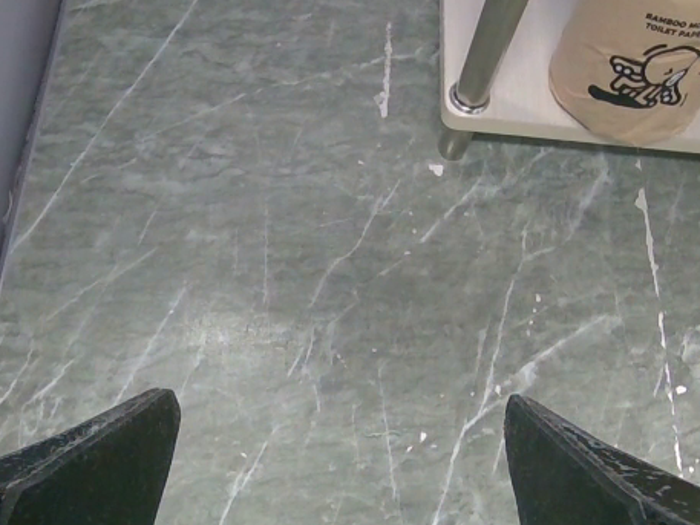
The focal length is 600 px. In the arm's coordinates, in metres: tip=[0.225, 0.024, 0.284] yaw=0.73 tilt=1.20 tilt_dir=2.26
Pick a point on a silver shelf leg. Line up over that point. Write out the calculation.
Silver shelf leg: at (503, 8)
Going straight down, the gripper lands at: (323, 492)
Error right in the picture ~ 0.094 m
Error up in the picture ~ 0.273 m
Picture right, in the arm's axes = (cos(yaw), sin(yaw)) = (cos(0.73), sin(0.73)) = (0.745, 0.667)
Picture up, in the arm's axes = (-sin(yaw), cos(yaw)) = (-0.667, 0.745)
Move = error right * picture right + error up * picture up = 0.094 * (0.745, 0.667) + 0.273 * (-0.667, 0.745) = (-0.112, 0.266) m
Target = tip + move = (0.225, 0.024) + (-0.112, 0.266) = (0.113, 0.290) m
Distance to move = sqrt((-0.112)**2 + 0.266**2) = 0.289 m
Already lined up (within 0.02 m)? 0.289 >= 0.02, so no
